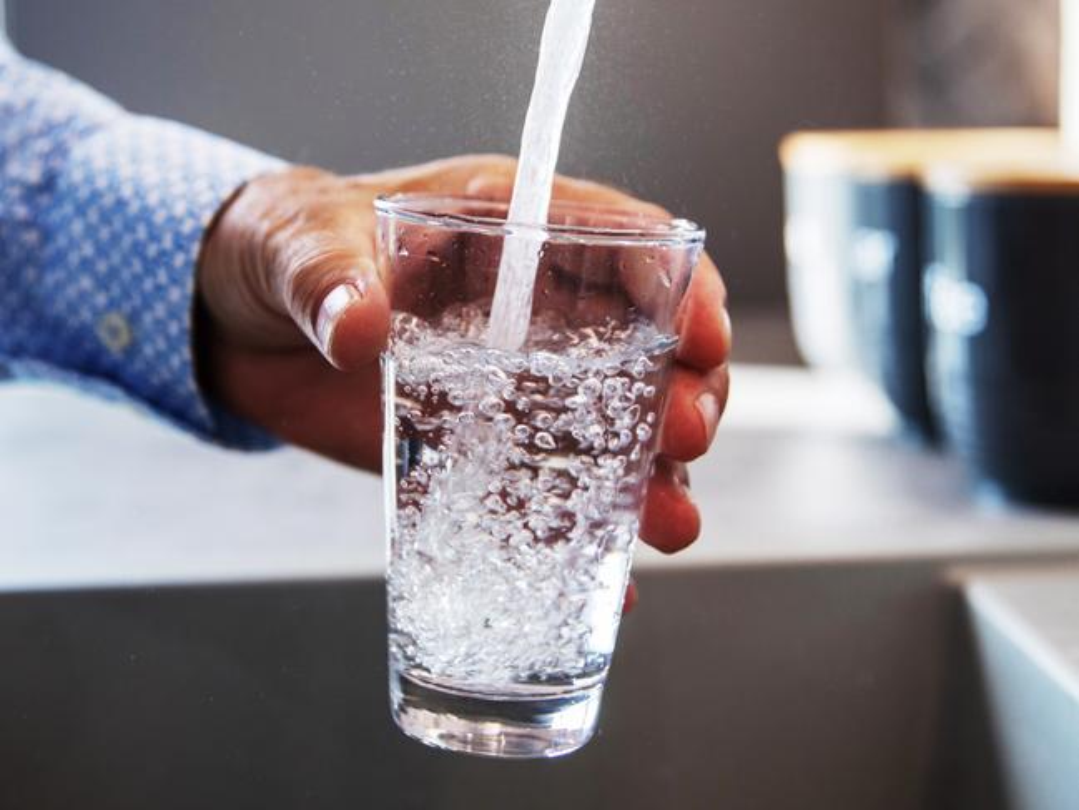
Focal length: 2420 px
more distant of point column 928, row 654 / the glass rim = Point column 928, row 654.
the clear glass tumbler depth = 56.9 cm.
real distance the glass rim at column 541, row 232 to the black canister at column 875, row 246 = 71.2 cm.
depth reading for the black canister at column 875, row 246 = 125.0 cm.
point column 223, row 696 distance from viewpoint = 71.9 cm.
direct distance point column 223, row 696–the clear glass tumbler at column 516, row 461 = 18.9 cm.
